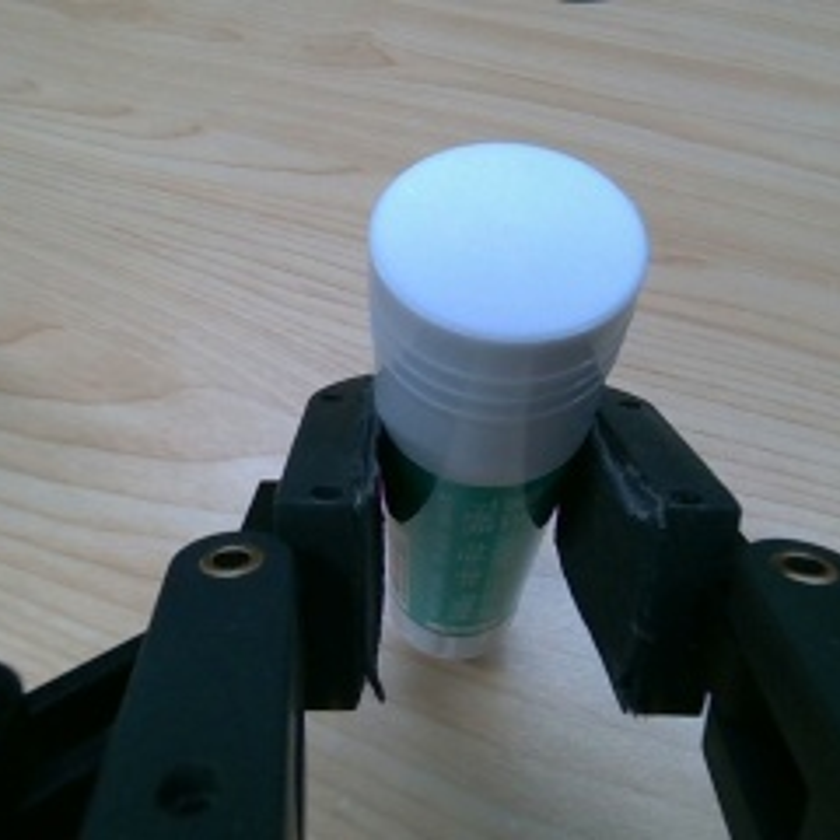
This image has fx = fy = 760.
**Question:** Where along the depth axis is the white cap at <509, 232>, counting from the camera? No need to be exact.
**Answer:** 3 inches

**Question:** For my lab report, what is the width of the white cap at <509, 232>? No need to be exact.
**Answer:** 1 inch

